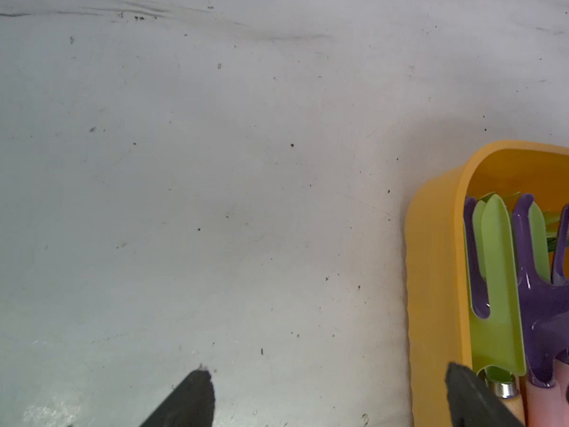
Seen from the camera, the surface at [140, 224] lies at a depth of eighteen centimetres.
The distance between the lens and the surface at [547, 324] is eighteen centimetres.
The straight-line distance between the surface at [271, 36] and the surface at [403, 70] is eleven centimetres.
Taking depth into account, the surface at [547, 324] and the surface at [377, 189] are thirteen centimetres apart.
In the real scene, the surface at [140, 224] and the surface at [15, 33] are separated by eleven centimetres, point to point.
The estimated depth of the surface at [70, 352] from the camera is seventeen centimetres.
